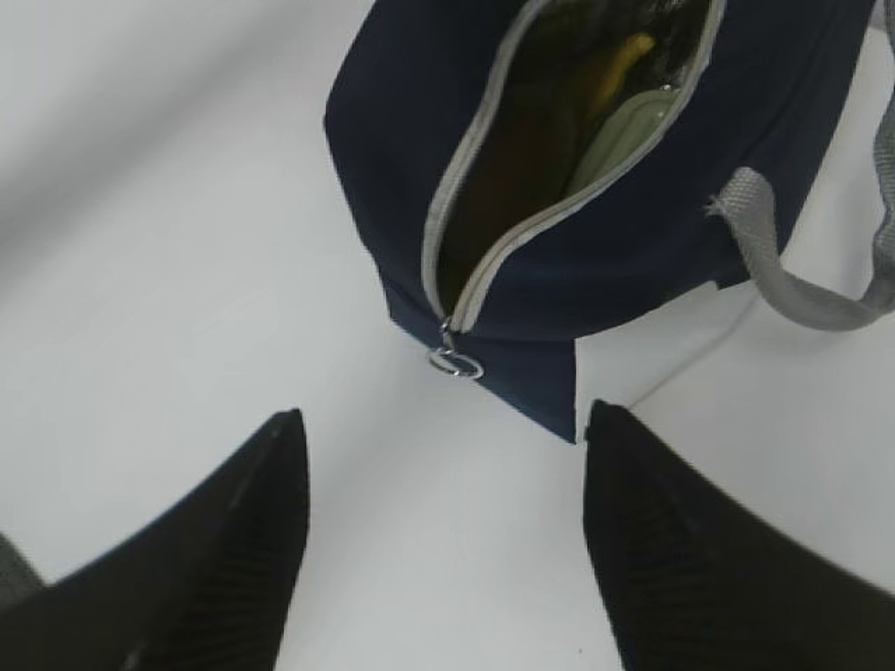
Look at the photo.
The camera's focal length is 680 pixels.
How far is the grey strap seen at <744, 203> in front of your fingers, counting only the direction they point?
4.2 in
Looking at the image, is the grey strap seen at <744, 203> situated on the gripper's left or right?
right
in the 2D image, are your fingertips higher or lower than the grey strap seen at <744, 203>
lower
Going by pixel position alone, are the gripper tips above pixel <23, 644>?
yes
